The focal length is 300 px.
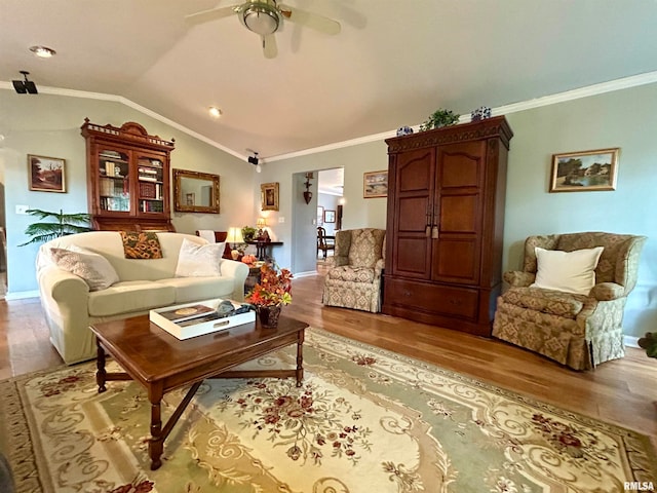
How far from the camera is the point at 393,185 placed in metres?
3.51

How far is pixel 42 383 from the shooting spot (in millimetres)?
1907

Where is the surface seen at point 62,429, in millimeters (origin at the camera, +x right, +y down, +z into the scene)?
(-1305, 897, 1483)

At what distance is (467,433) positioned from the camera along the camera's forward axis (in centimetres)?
152

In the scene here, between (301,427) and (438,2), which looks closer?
(301,427)

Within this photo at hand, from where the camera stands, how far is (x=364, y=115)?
13.1 ft

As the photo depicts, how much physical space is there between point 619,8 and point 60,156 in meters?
6.15

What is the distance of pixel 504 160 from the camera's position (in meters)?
3.23

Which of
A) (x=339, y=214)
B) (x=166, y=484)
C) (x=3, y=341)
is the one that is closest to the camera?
(x=166, y=484)

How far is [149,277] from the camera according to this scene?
3.08m

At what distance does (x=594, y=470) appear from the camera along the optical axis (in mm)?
1297

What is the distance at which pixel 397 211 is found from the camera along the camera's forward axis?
138 inches

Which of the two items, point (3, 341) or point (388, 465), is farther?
point (3, 341)

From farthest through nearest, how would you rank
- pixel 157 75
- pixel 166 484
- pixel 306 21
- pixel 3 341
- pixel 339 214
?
pixel 339 214
pixel 157 75
pixel 3 341
pixel 306 21
pixel 166 484

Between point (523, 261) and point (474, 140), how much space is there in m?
1.42

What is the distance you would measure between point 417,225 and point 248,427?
2.55 meters

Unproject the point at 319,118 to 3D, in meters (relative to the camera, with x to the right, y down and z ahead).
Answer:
(-0.12, -1.80, 4.28)

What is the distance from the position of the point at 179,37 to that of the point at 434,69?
263cm

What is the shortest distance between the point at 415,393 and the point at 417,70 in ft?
9.53

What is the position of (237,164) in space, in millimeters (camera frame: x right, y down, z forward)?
(-1845, -1658, 6152)

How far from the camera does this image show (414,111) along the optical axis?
3.70 meters

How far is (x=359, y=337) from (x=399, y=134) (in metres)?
2.31

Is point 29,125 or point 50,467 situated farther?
point 29,125
